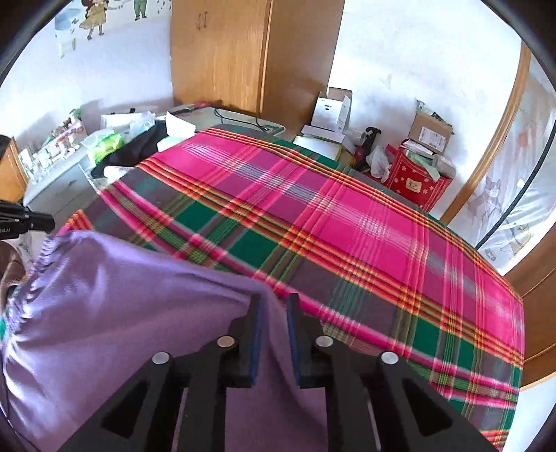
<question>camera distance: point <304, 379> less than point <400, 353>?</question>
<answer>yes</answer>
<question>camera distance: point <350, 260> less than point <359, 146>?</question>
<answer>yes</answer>
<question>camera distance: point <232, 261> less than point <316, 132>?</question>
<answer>yes</answer>
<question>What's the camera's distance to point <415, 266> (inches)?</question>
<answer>8.5</answer>
